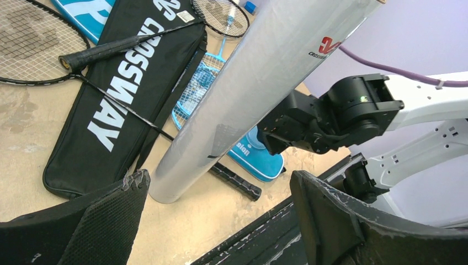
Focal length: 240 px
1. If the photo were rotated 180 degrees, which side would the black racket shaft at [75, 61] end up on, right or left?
Right
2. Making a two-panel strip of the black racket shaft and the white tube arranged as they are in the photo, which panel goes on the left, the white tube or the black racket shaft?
The black racket shaft
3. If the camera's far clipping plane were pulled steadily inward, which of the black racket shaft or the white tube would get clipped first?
The black racket shaft
